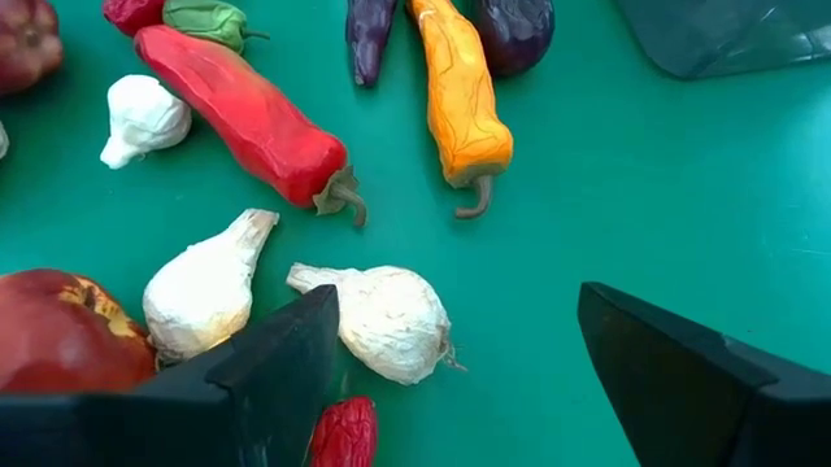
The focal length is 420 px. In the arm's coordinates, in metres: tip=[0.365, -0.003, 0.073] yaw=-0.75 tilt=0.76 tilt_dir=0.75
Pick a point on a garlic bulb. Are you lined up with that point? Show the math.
Garlic bulb: pixel (383, 318)
Spot straight below the gripper: (435, 338)
Gap right in the picture ≈ -0.018 m
Gap up in the picture ≈ 0.006 m
Picture right, in the arm's axes = (cos(yaw), sin(yaw)) = (cos(-0.75), sin(-0.75)) = (0.732, -0.682)
Picture up, in the arm's axes = (-sin(yaw), cos(yaw)) = (0.682, 0.732)
Move = gap right × picture right + gap up × picture up = -0.018 × (0.732, -0.682) + 0.006 × (0.682, 0.732) = (-0.009, 0.017) m
Target = tip + move = (0.365, -0.003) + (-0.009, 0.017) = (0.356, 0.014) m
Distance to move = √((-0.009)² + 0.017²) = 0.019 m
Lined up (within 0.02 m)? 0.019 < 0.02, so yes
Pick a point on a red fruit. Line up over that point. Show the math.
Red fruit: pixel (59, 331)
Spot straight below the gripper: (435, 338)
Gap right in the picture ≈ -0.109 m
Gap up in the picture ≈ -0.005 m
Picture right, in the arm's axes = (cos(yaw), sin(yaw)) = (cos(-0.75), sin(-0.75)) = (0.732, -0.682)
Picture up, in the arm's axes = (-sin(yaw), cos(yaw)) = (0.682, 0.732)
Move = gap right × picture right + gap up × picture up = -0.109 × (0.732, -0.682) + (-0.005) × (0.682, 0.732) = (-0.083, 0.071) m
Target = tip + move = (0.365, -0.003) + (-0.083, 0.071) = (0.282, 0.068) m
Distance to move = √((-0.083)² + 0.071²) = 0.109 m
Lined up before moving (within 0.02 m)? 0.109 ≥ 0.02, so no
